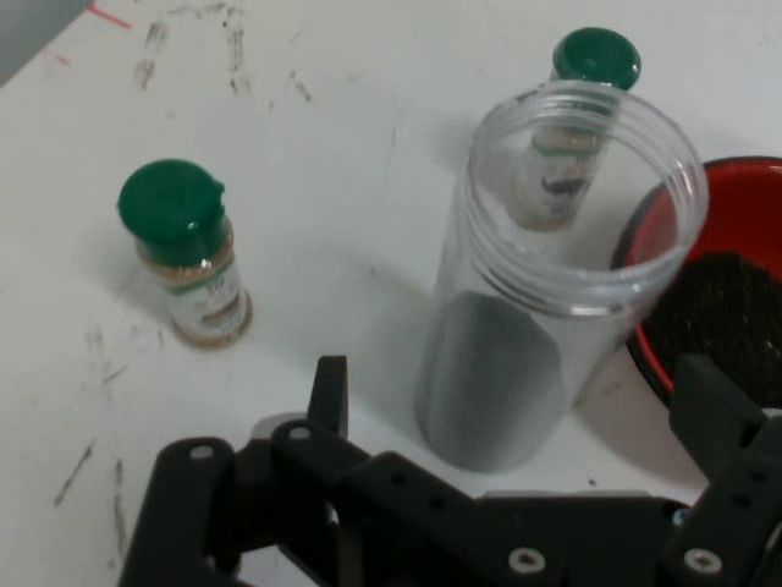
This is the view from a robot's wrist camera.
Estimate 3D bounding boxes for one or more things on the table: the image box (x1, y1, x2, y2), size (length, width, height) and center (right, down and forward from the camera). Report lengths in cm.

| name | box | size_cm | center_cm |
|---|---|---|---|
| clear plastic jar | [417, 81, 707, 471] | [18.3, 5.8, 18.4] | [7.3, -3.6, 29.2] |
| spice jar with green lid | [119, 160, 252, 347] | [3.6, 3.5, 10.2] | [-8.3, -1.0, 31.7] |

